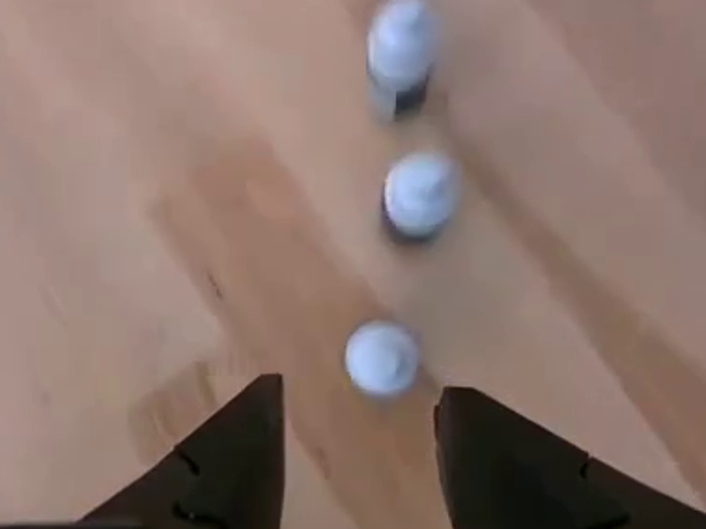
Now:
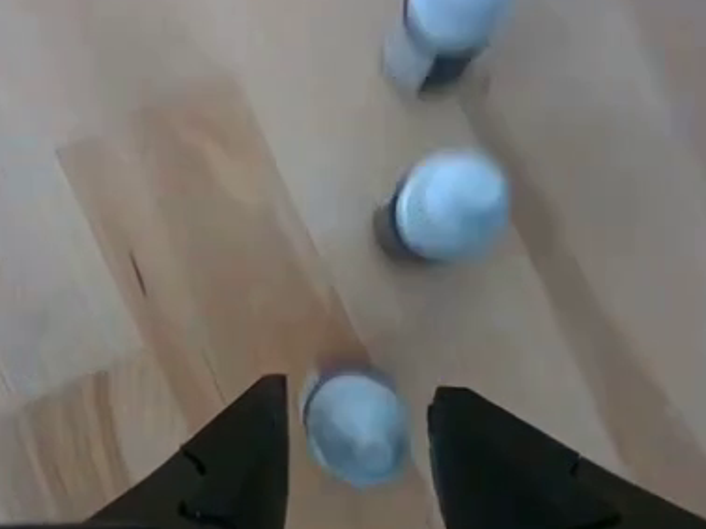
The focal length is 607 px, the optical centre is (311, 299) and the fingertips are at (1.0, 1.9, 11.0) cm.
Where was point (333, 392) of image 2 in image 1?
[363, 332]
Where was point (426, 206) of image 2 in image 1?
[397, 196]
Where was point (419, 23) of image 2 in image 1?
[378, 73]
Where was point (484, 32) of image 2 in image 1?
[422, 70]
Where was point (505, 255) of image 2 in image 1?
[480, 222]
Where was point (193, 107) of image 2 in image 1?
[234, 161]
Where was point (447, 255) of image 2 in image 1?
[428, 230]
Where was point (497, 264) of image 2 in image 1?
[477, 233]
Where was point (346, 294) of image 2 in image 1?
[367, 275]
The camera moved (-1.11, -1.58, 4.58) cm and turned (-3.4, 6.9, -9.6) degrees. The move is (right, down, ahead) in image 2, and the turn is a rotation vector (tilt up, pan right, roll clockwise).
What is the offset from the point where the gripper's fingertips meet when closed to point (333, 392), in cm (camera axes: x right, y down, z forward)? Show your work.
Match in image 1: (363, 332)
Lens distortion: small
Corrected for the turn = (363, 332) rotated by (3.4, -6.9, 9.6) degrees = (287, 298)
Shift in y = 298 - 392 = -94 px
Pixels from centre = 298 - 299 = -1 px
Depth = (focal length * move down - pixels from centre * move ahead) / shift = (607 * (-1.58) - (-1) * 4.58) / (-94) = (-959.06 - (-4.58)) / (-94) = -954.48 / (-94) = 10.2 cm
Right of the camera = (x - centre x) * depth / focal length = (333 - 311) * 10.2 / 607 = 0.4 cm
Down from the camera = (y - centre y) * depth / focal length = (392 - 299) * 10.2 / 607 = 1.6 cm
Offset = (right, down, depth) - fingertips = (0.4, 1.6, 10.2) - (1.0, 1.9, 11.0) = (-0.6, -0.3, -0.8) cm
Between the fingers? yes
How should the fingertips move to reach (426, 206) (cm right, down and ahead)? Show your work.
Match in image 1: (397, 196)
Lens distortion: small
Corrected for the turn = (397, 196) rotated by (3.4, -6.9, 9.6) degrees = (343, 170)
Shift in x = 343 - 426 = -83 px
Pixels from centre = 343 - 311 = 32 px
Depth = (focal length * move right - pixels from centre * move ahead) / shift = (607 * (-1.11) - 32 * 4.58) / (-83) = (-673.77 - 146.56) / (-83) = -820.33 / (-83) = 9.9 cm
Right of the camera = (x - centre x) * depth / focal length = (426 - 311) * 9.9 / 607 = 1.9 cm
Down from the camera = (y - centre y) * depth / focal length = (206 - 299) * 9.9 / 607 = -1.5 cm
Offset = (right, down, depth) - fingertips = (1.9, -1.5, 9.9) - (1.0, 1.9, 11.0) = (0.9, -3.4, -1.1) cm
Between the fingers? no
